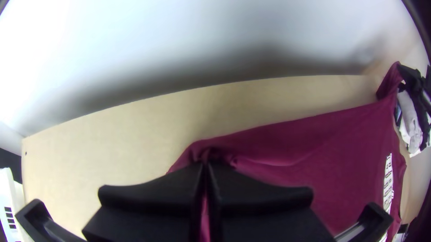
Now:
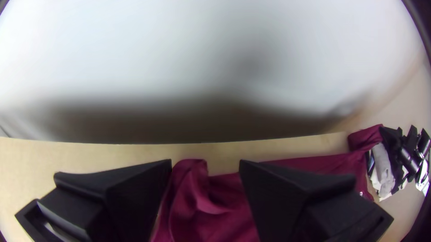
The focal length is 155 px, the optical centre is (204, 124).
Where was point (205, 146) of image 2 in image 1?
[215, 88]
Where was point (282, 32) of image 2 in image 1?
out of view
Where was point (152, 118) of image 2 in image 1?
[169, 83]
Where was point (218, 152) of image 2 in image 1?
[229, 92]
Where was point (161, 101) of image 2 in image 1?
[173, 65]
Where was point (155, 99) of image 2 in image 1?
[167, 64]
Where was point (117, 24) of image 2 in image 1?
[112, 8]
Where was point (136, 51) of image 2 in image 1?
[136, 24]
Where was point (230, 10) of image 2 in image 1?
out of view
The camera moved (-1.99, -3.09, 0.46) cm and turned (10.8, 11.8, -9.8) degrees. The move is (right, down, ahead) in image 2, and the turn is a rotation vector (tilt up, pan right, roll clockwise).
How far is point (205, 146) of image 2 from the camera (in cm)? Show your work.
Match in image 1: (215, 88)
Lens distortion: small
With the camera's turn undone = (215, 88) rotated by (-10.8, -11.8, 9.8) degrees = (187, 117)
Disparity in y = 117 − 146 = -29 px
Pixels from centre = 117 − 124 = -7 px
Depth = (focal length × move down − pixels from centre × move ahead) / disparity = (155 × (-3.09) − (-7) × 0.46) / (-29) = (-478.95 − (-3.22)) / (-29) = -475.73 / (-29) = 16.4 cm
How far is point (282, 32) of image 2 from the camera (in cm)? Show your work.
Match in image 1: out of view, so can't triangulate
Depth by eye ≈ 16.3 cm
